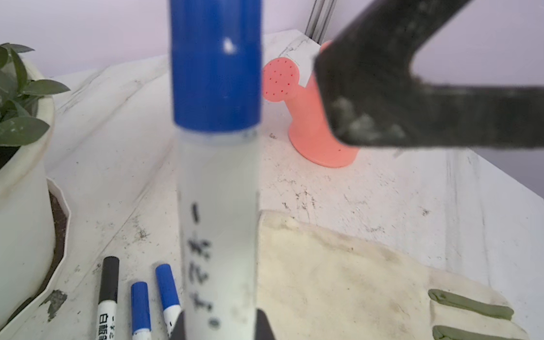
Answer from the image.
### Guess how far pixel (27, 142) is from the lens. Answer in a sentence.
In camera coordinates, pixel (27, 142) has a depth of 132 millimetres.

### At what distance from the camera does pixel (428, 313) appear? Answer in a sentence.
The estimated depth of pixel (428, 313) from the camera is 326 millimetres.

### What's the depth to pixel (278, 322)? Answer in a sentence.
Measured from the camera, pixel (278, 322) is 280 millimetres away.

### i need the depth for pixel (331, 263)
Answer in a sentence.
The distance between the camera and pixel (331, 263) comes out to 329 millimetres.

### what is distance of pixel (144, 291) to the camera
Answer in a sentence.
From the lens, pixel (144, 291) is about 255 millimetres away.

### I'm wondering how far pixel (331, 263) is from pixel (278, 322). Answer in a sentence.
The straight-line distance between pixel (278, 322) and pixel (331, 263) is 79 millimetres.

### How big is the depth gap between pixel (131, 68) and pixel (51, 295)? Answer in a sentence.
The distance from the camera to pixel (131, 68) exceeds that to pixel (51, 295) by 209 millimetres.

